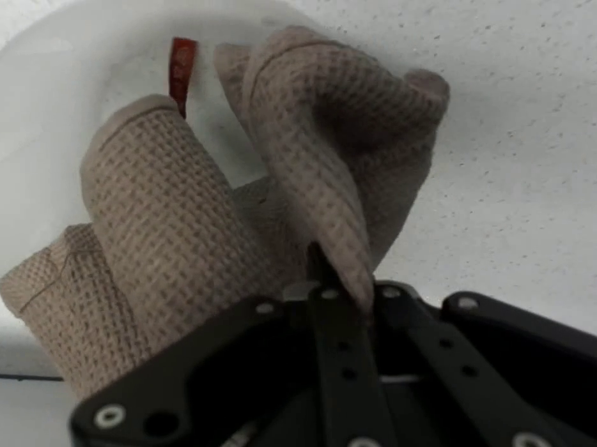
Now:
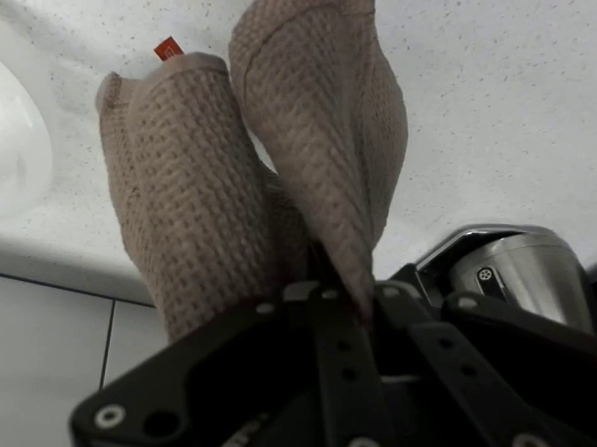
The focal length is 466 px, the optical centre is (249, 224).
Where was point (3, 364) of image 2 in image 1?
out of view
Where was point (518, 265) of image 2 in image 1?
out of view
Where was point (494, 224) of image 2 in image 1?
out of view
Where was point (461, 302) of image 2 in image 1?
on the gripper
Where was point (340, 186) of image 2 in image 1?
moved
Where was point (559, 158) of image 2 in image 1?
out of view
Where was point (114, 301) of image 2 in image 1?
hidden
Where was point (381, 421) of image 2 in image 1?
on the gripper
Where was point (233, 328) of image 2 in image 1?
on the gripper
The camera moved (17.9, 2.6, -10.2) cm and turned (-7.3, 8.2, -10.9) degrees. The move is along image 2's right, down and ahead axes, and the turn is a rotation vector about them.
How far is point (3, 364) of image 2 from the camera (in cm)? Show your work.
In image 1: out of view, so can't triangulate
Depth by eye ≈ 51.8 cm
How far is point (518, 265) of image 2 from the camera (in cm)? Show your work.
In image 1: out of view, so can't triangulate
Depth by eye ≈ 52.6 cm
